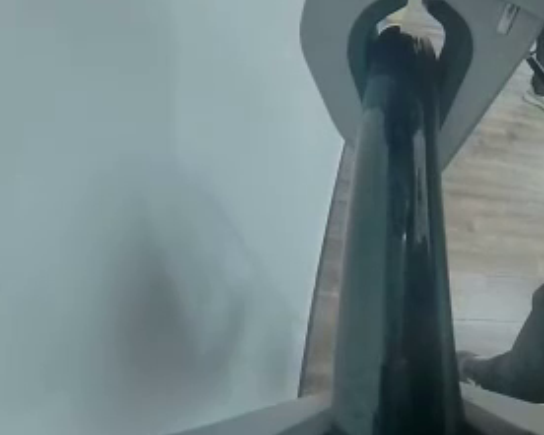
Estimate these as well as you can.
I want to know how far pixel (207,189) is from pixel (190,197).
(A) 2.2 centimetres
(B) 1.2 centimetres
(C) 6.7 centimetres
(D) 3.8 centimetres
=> (D)
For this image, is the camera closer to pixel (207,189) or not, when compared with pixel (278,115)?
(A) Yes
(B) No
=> (A)
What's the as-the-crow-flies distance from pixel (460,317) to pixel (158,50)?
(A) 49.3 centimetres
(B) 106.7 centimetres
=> (B)
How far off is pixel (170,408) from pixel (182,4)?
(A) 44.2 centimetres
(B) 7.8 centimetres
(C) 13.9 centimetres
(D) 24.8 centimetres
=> (A)
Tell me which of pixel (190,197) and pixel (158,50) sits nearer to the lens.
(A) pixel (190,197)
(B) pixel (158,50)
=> (B)
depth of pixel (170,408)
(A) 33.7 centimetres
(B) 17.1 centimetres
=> (A)
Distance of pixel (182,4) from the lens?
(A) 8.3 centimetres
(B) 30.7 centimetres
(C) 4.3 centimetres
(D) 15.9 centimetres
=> (B)
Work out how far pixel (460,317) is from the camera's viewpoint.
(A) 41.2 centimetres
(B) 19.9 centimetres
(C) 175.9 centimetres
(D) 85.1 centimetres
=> (D)
